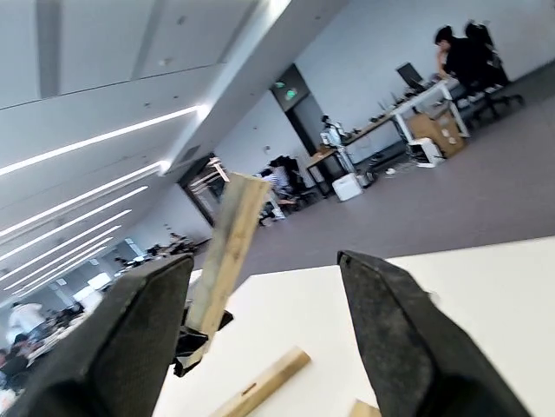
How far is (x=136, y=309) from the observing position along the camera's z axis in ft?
0.21

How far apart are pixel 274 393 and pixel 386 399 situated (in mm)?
405

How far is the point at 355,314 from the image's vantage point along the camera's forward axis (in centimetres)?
8.9

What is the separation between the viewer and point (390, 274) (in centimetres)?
7.2

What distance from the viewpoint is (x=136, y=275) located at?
71 millimetres

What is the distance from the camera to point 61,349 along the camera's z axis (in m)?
0.06

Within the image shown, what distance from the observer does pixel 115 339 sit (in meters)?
0.06

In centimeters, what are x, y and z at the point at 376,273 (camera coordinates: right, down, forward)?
(2.9, 1.2, 7.3)

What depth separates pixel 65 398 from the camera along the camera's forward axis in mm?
50

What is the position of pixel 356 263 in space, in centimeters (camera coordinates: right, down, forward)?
(2.7, 1.1, 8.5)

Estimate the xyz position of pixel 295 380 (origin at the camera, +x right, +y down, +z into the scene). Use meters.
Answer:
(0.035, 0.235, 0.416)

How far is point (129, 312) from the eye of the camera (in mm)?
62

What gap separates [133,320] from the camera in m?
0.06

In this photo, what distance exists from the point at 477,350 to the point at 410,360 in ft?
0.04

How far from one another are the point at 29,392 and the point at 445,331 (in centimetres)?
8.4
